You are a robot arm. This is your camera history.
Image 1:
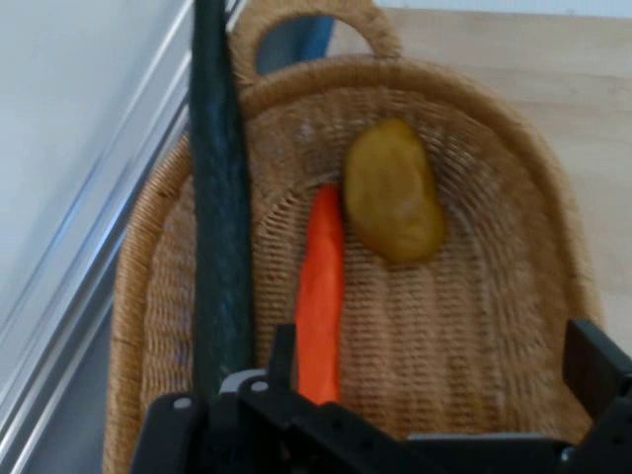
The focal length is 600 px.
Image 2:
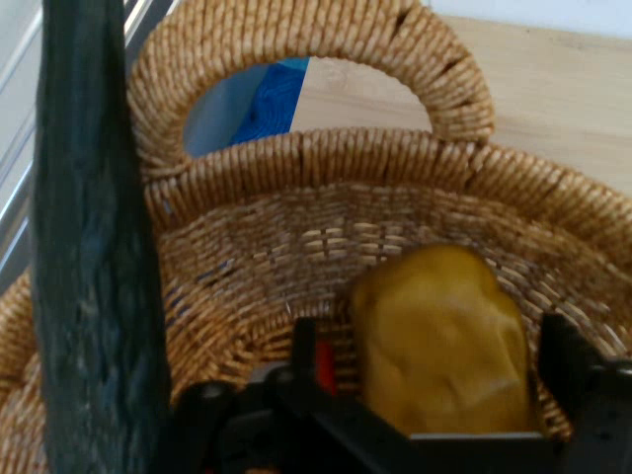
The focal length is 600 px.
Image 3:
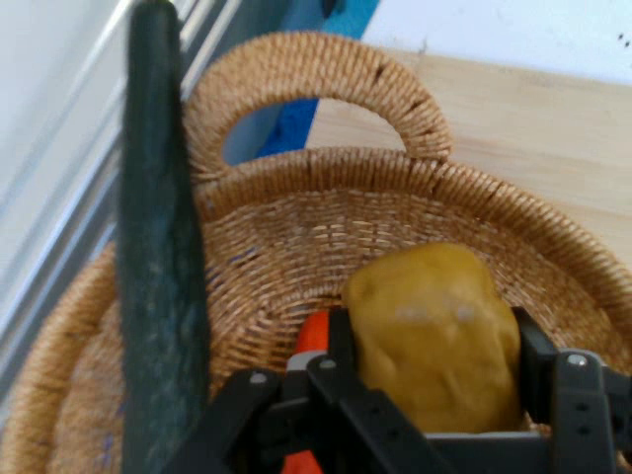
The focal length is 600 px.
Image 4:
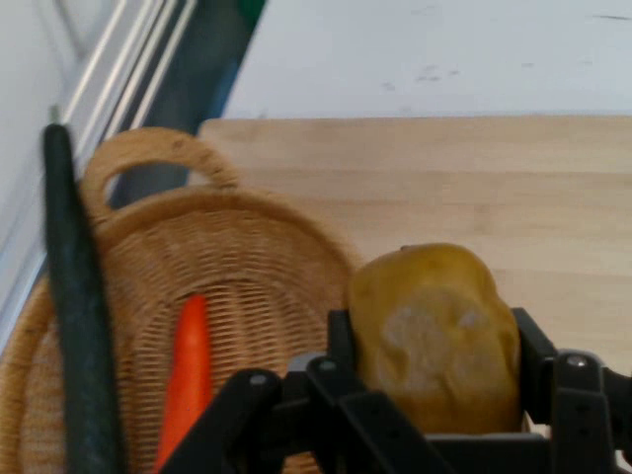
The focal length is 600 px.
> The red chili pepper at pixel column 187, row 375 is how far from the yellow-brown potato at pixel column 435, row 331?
about 11.2 in
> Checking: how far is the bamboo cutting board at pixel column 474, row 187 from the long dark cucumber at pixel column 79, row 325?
about 11.2 in
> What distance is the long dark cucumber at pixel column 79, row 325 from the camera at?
about 14.7 in
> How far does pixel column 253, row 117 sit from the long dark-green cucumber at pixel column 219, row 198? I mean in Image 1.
about 2.8 in
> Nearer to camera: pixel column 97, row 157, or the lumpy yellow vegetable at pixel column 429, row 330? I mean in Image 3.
the lumpy yellow vegetable at pixel column 429, row 330
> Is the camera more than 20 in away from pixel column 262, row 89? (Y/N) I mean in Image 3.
N
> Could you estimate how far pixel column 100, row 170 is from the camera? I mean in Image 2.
about 6.1 in
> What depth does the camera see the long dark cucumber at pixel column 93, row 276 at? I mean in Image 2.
about 6.1 in
